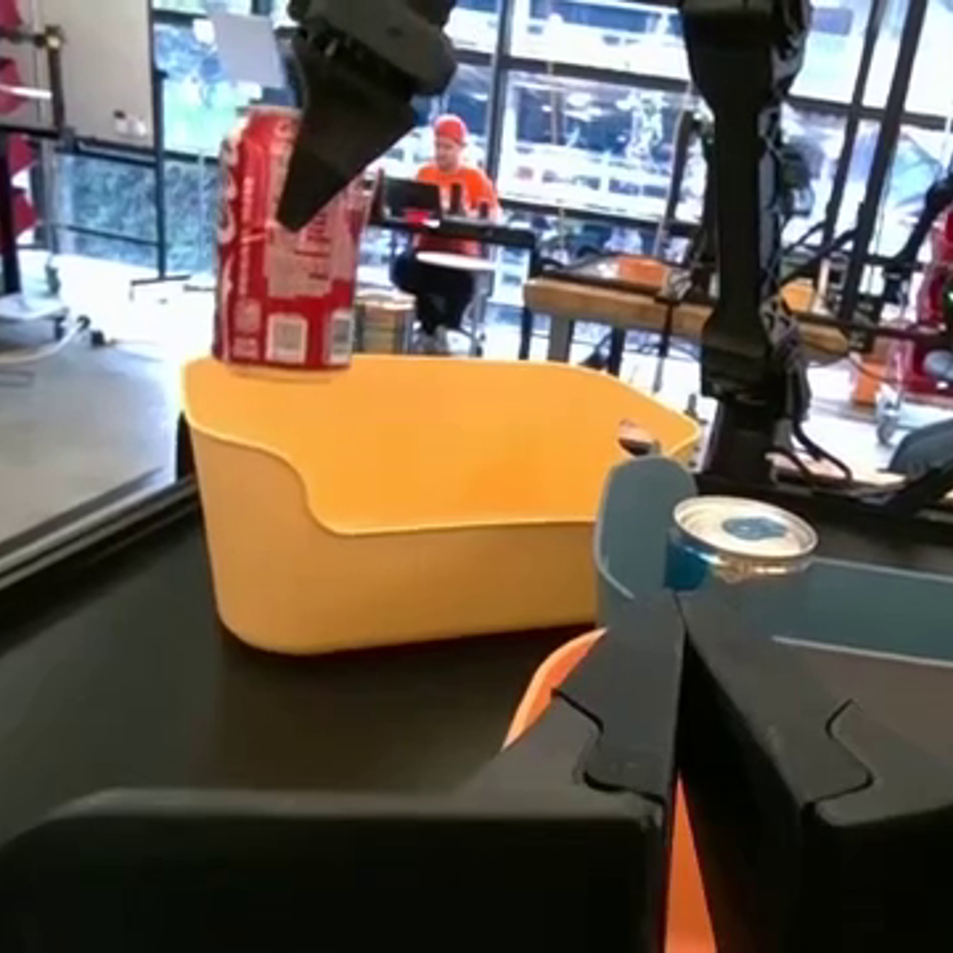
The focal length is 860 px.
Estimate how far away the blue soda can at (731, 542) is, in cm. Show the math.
Real size ≈ 5.5 cm
Opposite edges: (668, 542), (816, 542)
Size in pixels = 816 - 668 = 148 px
Depth = focal length · real size / size in pixels = 860 · 5.5 / 148 = 32.0 cm
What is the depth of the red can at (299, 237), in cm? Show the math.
Real size ≈ 6.4 cm
Opposite edges: (218, 235), (358, 240)
Size in pixels = √((358 - 218)² + (240 - 235)²) = 140 px
Depth = focal length · real size / size in pixels = 860 · 6.4 / 140 = 39.3 cm
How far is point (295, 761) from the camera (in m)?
0.36
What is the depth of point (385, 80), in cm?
35.4
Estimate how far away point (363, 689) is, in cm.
41.8
